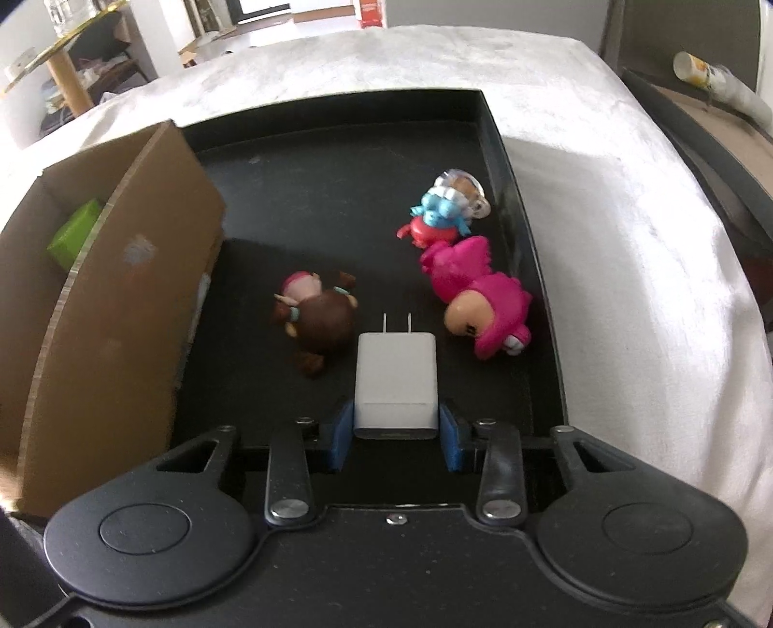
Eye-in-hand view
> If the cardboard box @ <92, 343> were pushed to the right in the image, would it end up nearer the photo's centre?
yes
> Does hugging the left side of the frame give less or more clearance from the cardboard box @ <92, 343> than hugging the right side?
less
